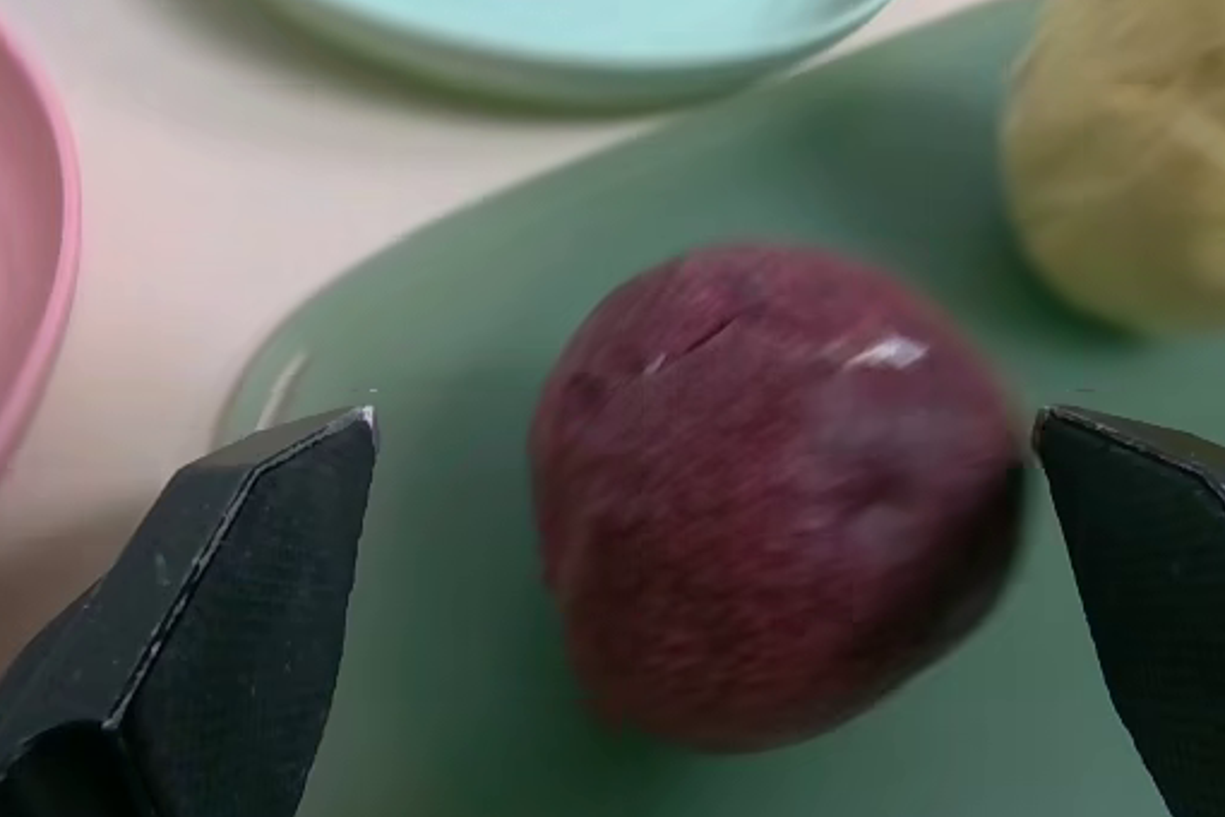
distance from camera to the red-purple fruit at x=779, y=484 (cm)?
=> About 9 centimeters
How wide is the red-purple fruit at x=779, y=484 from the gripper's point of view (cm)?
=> About 5 centimeters
